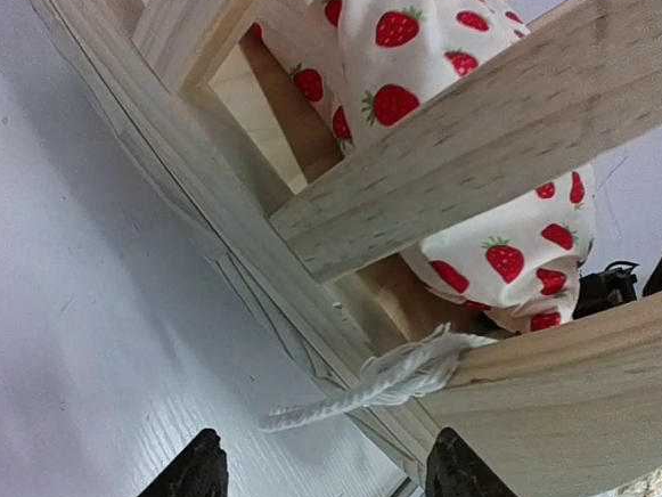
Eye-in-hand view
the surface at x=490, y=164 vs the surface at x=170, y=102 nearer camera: the surface at x=490, y=164
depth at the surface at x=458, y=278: 14.0 centimeters
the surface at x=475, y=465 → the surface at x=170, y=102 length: 12.4 centimeters
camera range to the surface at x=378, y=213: 9.0 centimeters
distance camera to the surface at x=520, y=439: 11.0 centimeters
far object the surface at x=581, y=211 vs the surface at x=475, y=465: the surface at x=581, y=211
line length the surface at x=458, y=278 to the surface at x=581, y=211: 8.6 centimeters
